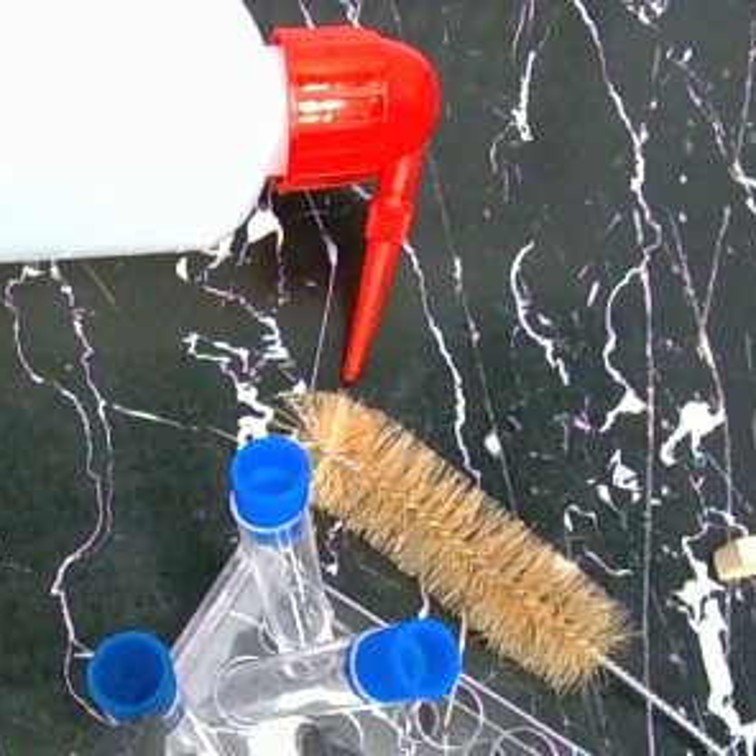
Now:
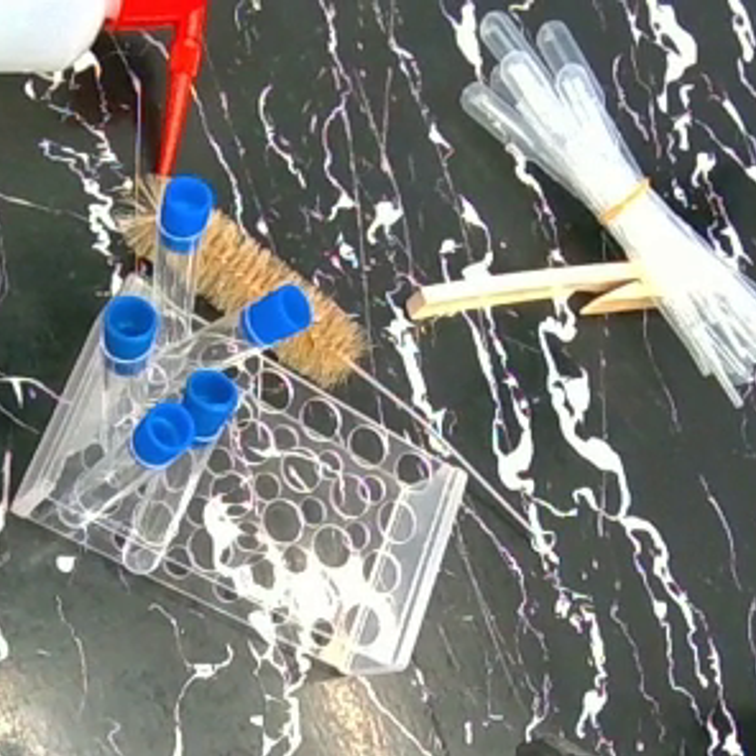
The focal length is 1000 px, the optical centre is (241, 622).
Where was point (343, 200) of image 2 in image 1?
[628, 402]
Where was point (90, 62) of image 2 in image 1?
[271, 228]
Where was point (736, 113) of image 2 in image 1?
out of view
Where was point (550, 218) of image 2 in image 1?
out of view
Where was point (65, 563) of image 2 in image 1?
out of view
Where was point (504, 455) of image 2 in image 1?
out of view
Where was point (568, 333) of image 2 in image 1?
out of view
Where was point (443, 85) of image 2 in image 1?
out of view
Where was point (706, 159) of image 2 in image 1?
out of view
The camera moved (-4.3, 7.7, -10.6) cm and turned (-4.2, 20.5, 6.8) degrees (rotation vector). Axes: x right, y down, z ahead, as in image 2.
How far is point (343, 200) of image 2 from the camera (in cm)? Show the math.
Match in image 1: (628, 402)
Lens distortion: small
Without the rotation = (628, 402) rotated by (4.2, -20.5, -6.8) degrees = (226, 318)
Parallax in y = 318 - 200 = 118 px
Pixels from centre = 318 - 622 = -304 px
Depth = (focal length * move down - pixels from centre * move ahead) / parallax = (1000 * 7.7 - (-304) * (-10.6)) / 118 = (7700 - 3222.4) / 118 = 4477.6 / 118 = 37.9 cm
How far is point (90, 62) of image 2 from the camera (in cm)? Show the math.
Match in image 1: (271, 228)
Lens distortion: small
Without the rotation = (271, 228) rotated by (4.2, -20.5, -6.8) degrees = (-162, 132)
Parallax in x = -162 - 90 = -252 px
Pixels from centre = -162 - 241 = -403 px
Depth = (focal length * move right - pixels from centre * move ahead) / parallax = (1000 * (-4.3) - (-403) * (-10.6)) / (-252) = (-4300 - 4271.8) / (-252) = -8571.8 / (-252) = 34.0 cm
